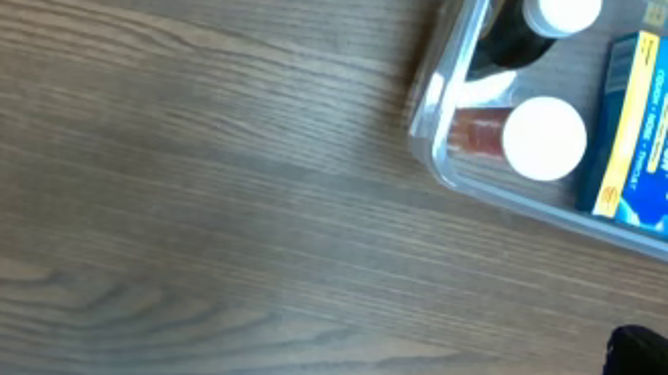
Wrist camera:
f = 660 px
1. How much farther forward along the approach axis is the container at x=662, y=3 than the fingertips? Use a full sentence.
The approach-axis offset between the TCP and the container at x=662, y=3 is 0.274 m.
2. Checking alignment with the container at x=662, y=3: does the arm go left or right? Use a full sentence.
Measured against the claw, the container at x=662, y=3 lies right.
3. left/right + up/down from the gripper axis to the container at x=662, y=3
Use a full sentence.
In the end effector's frame, pointing the fingers straight at the container at x=662, y=3 calls for a shift of 0.204 m right and 0.029 m down.
